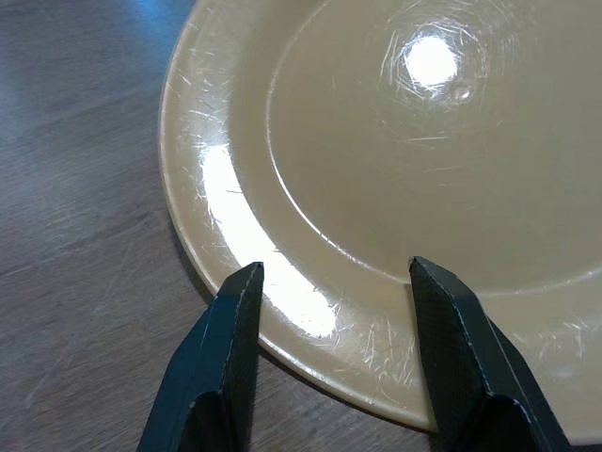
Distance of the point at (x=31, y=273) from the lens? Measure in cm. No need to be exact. 13 cm
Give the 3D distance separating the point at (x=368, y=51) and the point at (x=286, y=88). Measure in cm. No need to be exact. 3 cm
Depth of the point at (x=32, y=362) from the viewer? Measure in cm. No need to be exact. 11 cm
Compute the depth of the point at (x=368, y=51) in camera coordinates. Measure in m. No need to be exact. 0.13 m
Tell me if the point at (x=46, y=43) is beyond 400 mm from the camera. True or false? false
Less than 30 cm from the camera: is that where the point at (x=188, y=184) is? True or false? true
